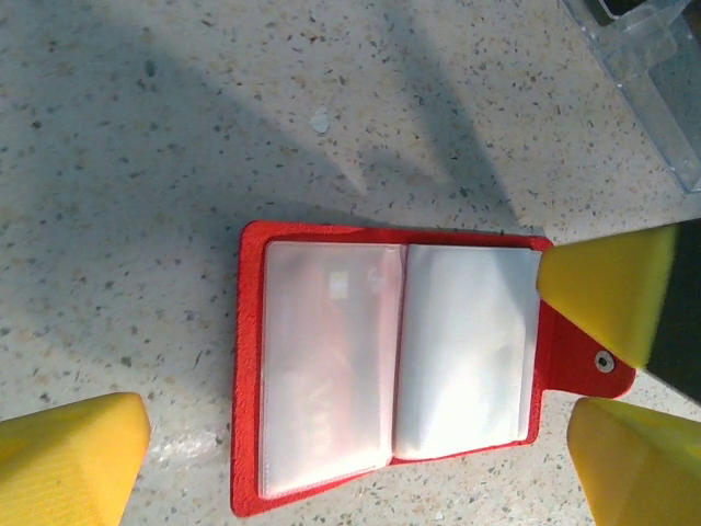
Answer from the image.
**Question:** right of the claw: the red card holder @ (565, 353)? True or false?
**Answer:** true

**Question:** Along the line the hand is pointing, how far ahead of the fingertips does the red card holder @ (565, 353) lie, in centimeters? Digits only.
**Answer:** 10

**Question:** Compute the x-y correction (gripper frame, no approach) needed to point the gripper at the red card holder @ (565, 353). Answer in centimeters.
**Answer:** right: 10; down: 6

